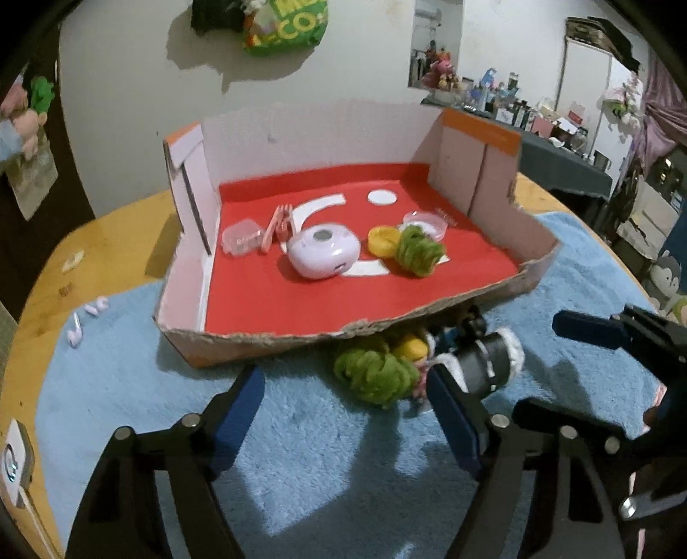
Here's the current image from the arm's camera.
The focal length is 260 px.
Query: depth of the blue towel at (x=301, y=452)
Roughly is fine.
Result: Looks like 117 millimeters.
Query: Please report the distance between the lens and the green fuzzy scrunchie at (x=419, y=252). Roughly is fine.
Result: 178 millimeters or so.
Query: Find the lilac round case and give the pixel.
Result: (x=323, y=252)
